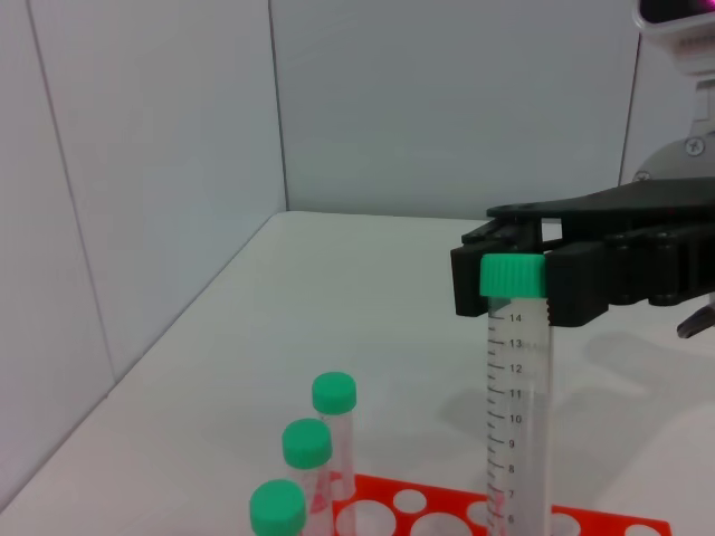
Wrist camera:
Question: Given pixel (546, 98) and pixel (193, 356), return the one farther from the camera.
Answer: pixel (546, 98)

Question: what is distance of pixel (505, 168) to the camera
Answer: roughly 0.740 metres

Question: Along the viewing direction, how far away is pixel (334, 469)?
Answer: roughly 0.319 metres

